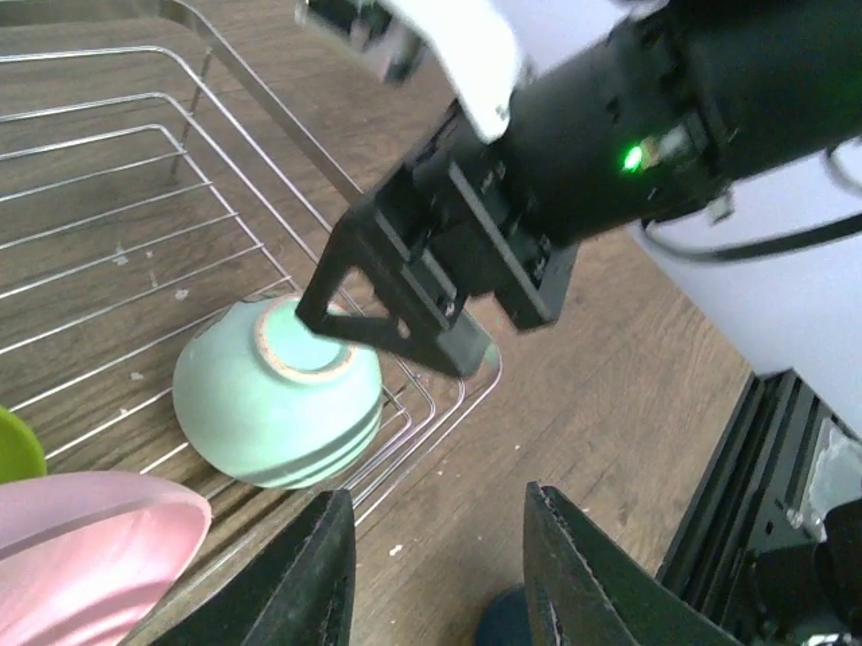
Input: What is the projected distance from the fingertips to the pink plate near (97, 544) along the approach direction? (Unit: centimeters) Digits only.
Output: 6
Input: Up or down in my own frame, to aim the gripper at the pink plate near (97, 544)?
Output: down
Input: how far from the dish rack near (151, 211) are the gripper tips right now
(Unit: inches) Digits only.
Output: 14
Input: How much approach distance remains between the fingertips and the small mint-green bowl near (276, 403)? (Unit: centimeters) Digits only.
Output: 14
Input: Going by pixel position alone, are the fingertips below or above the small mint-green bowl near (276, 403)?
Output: below
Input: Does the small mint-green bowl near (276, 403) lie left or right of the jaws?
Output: left
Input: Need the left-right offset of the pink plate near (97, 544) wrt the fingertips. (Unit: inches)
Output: left: 5
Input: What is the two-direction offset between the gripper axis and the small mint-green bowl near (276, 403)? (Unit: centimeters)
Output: left: 8; down: 7
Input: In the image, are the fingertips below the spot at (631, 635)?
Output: no
